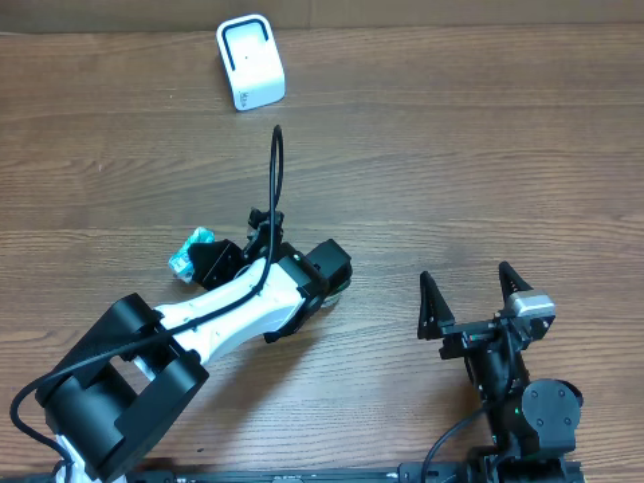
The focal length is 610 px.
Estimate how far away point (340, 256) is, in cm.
72.0
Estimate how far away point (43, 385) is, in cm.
47.8
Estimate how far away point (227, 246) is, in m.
0.75
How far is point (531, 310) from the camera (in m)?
0.71
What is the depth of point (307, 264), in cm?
64.4
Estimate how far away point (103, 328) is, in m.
0.47
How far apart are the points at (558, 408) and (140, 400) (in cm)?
40.1
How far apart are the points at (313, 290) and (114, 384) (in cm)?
22.2
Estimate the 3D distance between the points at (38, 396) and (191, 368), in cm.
13.0
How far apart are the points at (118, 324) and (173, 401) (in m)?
0.07
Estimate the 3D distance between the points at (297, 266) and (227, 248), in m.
0.14
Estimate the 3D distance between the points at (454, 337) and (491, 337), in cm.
4.0
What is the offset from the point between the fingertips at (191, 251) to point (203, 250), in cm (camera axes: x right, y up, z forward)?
1.9, 0.2, -2.5
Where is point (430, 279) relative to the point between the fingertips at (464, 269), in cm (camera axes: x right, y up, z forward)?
-4.9, -1.2, -2.2
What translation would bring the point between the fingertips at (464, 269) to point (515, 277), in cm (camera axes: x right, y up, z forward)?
5.5, -0.9, -1.8
